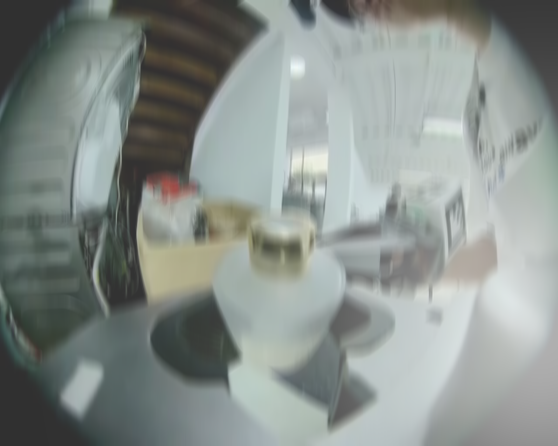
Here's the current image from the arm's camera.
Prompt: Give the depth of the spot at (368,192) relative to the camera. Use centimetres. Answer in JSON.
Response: {"estimate_cm": 528}

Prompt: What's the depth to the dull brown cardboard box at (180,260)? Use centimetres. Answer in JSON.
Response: {"estimate_cm": 21}

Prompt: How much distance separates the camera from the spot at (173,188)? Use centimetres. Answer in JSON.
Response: {"estimate_cm": 39}

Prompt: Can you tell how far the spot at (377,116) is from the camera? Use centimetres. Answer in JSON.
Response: {"estimate_cm": 171}

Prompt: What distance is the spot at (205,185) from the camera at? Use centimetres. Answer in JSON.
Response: {"estimate_cm": 136}

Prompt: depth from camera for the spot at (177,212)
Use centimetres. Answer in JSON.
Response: {"estimate_cm": 37}

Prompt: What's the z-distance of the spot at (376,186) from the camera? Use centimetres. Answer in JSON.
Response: {"estimate_cm": 504}

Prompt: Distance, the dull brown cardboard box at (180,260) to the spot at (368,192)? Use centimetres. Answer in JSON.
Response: {"estimate_cm": 676}

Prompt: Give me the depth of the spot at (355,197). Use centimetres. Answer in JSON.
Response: {"estimate_cm": 558}

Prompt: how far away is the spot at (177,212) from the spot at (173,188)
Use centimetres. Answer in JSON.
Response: {"estimate_cm": 10}

